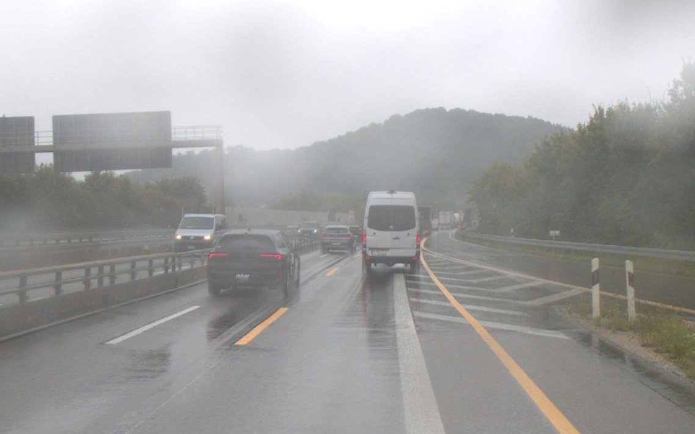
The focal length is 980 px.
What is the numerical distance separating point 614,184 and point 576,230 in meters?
3.63

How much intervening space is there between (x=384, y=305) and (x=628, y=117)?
23.3 m

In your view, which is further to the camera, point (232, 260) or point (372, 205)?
point (372, 205)

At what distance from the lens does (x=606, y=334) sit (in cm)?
1423

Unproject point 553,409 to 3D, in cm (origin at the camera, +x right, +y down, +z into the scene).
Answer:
(178, 158, 837)

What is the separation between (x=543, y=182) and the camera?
231 ft

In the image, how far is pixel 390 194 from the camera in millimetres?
32288

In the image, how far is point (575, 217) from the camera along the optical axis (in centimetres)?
6230

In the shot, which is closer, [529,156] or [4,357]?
[4,357]

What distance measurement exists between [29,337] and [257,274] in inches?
282

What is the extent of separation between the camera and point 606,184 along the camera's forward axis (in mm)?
54274

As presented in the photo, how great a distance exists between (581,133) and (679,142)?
16923 mm

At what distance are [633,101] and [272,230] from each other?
33690 millimetres

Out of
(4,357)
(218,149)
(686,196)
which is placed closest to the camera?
(4,357)

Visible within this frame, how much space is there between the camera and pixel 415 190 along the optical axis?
32.4 metres

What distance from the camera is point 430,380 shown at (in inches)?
392

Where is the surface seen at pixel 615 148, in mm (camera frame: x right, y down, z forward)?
(14214, -3483, 51476)

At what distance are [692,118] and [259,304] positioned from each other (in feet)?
89.6

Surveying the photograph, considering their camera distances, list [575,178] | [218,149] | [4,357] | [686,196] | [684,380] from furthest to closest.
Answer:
[218,149]
[575,178]
[686,196]
[4,357]
[684,380]

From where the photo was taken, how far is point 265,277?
2073 centimetres

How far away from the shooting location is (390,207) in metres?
32.2

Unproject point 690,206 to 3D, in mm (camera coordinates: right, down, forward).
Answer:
(15303, -447, 43135)

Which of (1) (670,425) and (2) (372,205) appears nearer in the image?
(1) (670,425)
